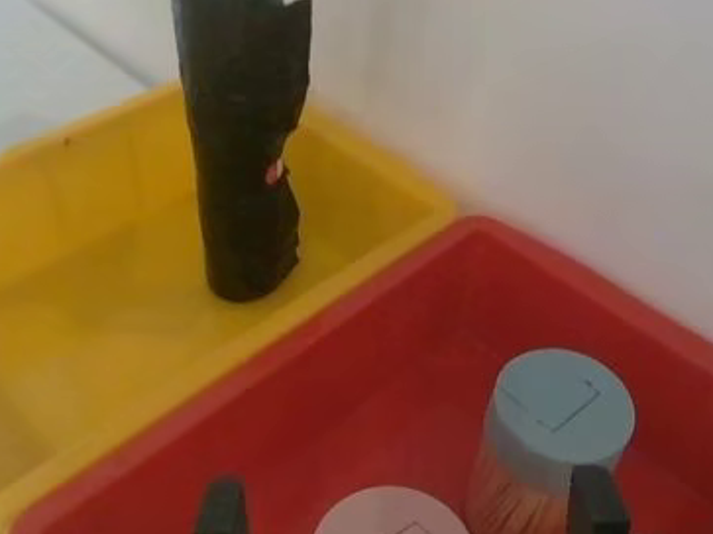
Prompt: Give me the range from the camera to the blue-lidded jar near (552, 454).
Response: 250 mm

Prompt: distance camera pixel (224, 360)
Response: 288 mm

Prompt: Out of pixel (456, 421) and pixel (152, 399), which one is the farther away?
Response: Pixel (456, 421)

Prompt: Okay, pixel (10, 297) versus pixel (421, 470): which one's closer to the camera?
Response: Pixel (421, 470)

